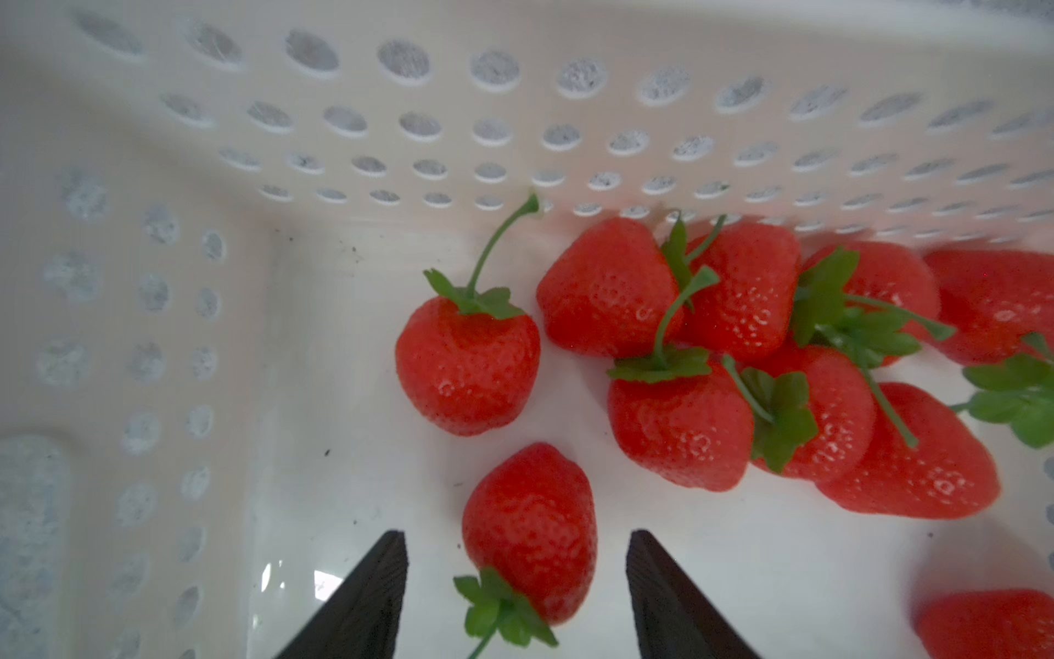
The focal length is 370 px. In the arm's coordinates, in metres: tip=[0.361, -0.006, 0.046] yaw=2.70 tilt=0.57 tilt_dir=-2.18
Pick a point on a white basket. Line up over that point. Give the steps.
White basket: at (858, 117)
Going straight down, the gripper lands at: (518, 544)
Gap right in the picture ≈ 0.064 m
Gap up in the picture ≈ 0.088 m
Picture right, in the arm's axes = (cos(yaw), sin(yaw)) = (cos(2.70), sin(2.70)) = (-0.904, 0.427)
Picture up, in the arm's axes = (-sin(yaw), cos(yaw)) = (-0.427, -0.904)
Move = gap right × picture right + gap up × picture up = 0.064 × (-0.904, 0.427) + 0.088 × (-0.427, -0.904) = (-0.095, -0.052) m
Goal = tip + move = (0.361, -0.006) + (-0.095, -0.052) = (0.266, -0.058) m
Length of the move = √((-0.095)² + (-0.052)²) = 0.108 m
Lined up to begin with (within 0.02 m)? 0.108 ≥ 0.02, so no
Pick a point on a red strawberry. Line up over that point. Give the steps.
Red strawberry: at (938, 481)
Going straight down, the gripper lands at: (518, 544)
Gap right in the picture ≈ 0.118 m
Gap up in the picture ≈ 0.013 m
Picture right, in the arm's axes = (cos(yaw), sin(yaw)) = (cos(2.70), sin(2.70)) = (-0.904, 0.427)
Picture up, in the arm's axes = (-sin(yaw), cos(yaw)) = (-0.427, -0.904)
Move = gap right × picture right + gap up × picture up = 0.118 × (-0.904, 0.427) + 0.013 × (-0.427, -0.904) = (-0.112, 0.039) m
Goal = tip + move = (0.361, -0.006) + (-0.112, 0.039) = (0.249, 0.033) m
Length of the move = √((-0.112)² + 0.039²) = 0.119 m
Lined up to begin with (within 0.02 m)? 0.119 ≥ 0.02, so no
